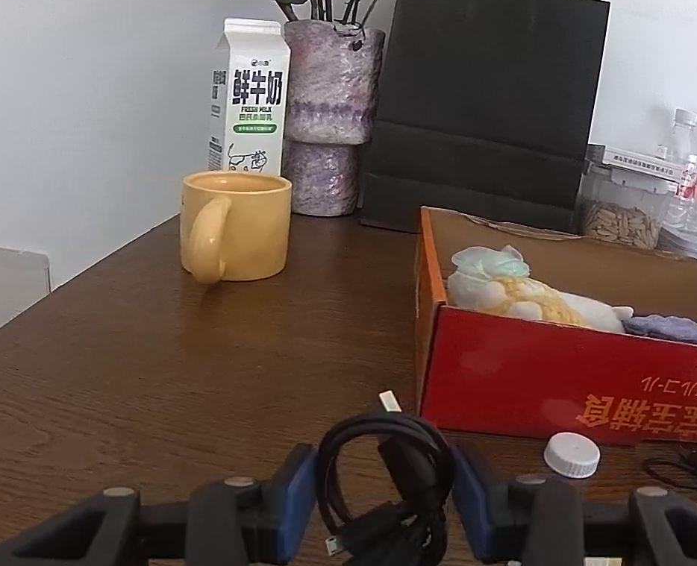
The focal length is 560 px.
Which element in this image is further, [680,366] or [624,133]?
[624,133]

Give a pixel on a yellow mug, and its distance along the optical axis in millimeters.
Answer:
[237, 229], 441 millimeters

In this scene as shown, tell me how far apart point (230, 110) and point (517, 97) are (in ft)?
1.079

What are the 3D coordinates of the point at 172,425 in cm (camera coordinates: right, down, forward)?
(-9.1, 7.1, 26.9)

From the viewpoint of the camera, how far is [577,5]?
55.7cm

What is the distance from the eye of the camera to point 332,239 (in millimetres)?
609

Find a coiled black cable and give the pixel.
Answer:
(390, 508)

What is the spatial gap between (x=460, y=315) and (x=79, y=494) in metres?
0.195

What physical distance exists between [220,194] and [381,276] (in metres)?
0.169

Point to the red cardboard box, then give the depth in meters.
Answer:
(613, 397), 0.270 meters

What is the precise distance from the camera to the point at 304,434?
275 mm

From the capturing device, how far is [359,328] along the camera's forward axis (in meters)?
0.402

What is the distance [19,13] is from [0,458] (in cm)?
87.4

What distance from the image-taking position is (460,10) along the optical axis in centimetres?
59.3

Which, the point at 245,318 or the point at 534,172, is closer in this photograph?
the point at 245,318

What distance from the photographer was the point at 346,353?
36.6 centimetres

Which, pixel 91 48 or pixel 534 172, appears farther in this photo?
pixel 91 48

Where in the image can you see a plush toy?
[508,288]

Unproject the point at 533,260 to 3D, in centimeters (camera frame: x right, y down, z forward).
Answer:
(16.5, -2.1, 47.9)

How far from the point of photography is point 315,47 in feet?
1.998

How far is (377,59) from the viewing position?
643mm
